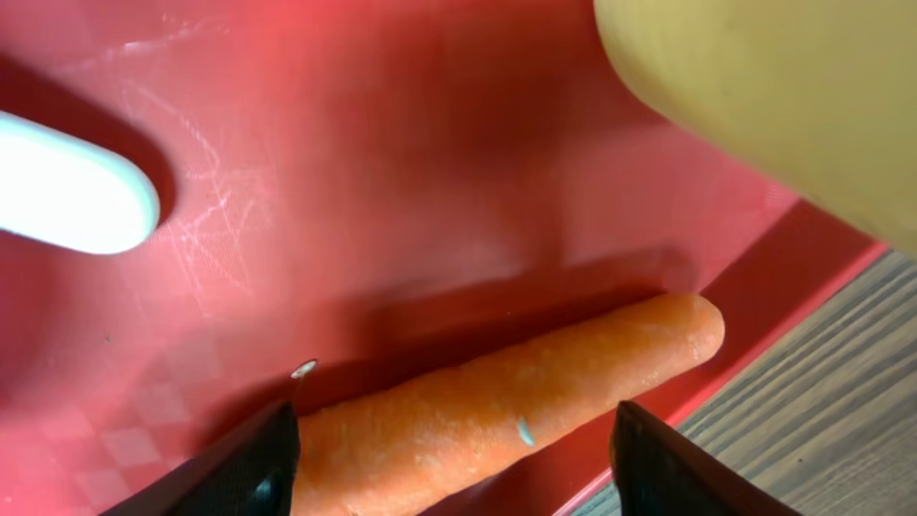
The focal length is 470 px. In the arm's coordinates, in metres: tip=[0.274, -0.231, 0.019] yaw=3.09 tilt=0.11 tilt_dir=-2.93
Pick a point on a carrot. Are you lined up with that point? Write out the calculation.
Carrot: at (500, 409)
Where the gripper would land: (452, 405)
Offset right in the picture ≈ 0.011 m
Offset up in the picture ≈ 0.000 m
Picture right, in the arm's axes = (cos(yaw), sin(yaw)) = (cos(3.09), sin(3.09)) = (-0.999, 0.052)
Picture up, in the arm's axes = (-sin(yaw), cos(yaw)) = (-0.052, -0.999)
Move = offset right · picture right + offset up · picture up = 0.011 · (-0.999, 0.052) + 0.000 · (-0.052, -0.999) = (-0.011, 0.001) m
Goal = tip + move = (0.274, -0.231) + (-0.011, 0.001) = (0.263, -0.230) m
Distance to move = √((-0.011)² + 0.001²) = 0.011 m
Lined up (within 0.02 m)? 0.011 < 0.02, so yes
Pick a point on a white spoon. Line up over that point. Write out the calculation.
White spoon: at (72, 187)
Where the gripper would land: (452, 405)
Offset right in the picture ≈ -0.067 m
Offset up in the picture ≈ 0.047 m
Picture right, in the arm's axes = (cos(yaw), sin(yaw)) = (cos(3.09), sin(3.09)) = (-0.999, 0.052)
Picture up, in the arm's axes = (-sin(yaw), cos(yaw)) = (-0.052, -0.999)
Move = offset right · picture right + offset up · picture up = -0.067 · (-0.999, 0.052) + 0.047 · (-0.052, -0.999) = (0.064, -0.050) m
Goal = tip + move = (0.274, -0.231) + (0.064, -0.050) = (0.338, -0.281) m
Distance to move = √(0.064² + (-0.050)²) = 0.081 m
Lined up to begin with (within 0.02 m)? 0.081 ≥ 0.02, so no
